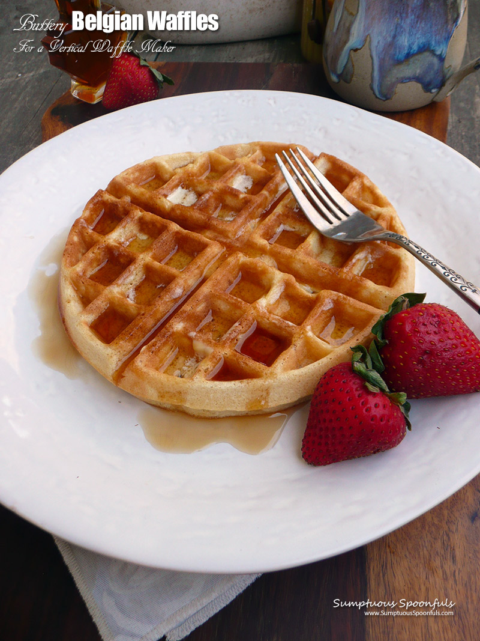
Query: Along the viewing direction, how far away is the fork tines in cm?
Result: about 40.2 centimeters
Query: Which is at less depth: the round waffle at pixel (223, 280) or the strawberry at pixel (353, 413)?
Result: the strawberry
Query: Are the camera and the strawberry stem at pixel (376, 379) separated by more than 20 centimeters?
Result: yes
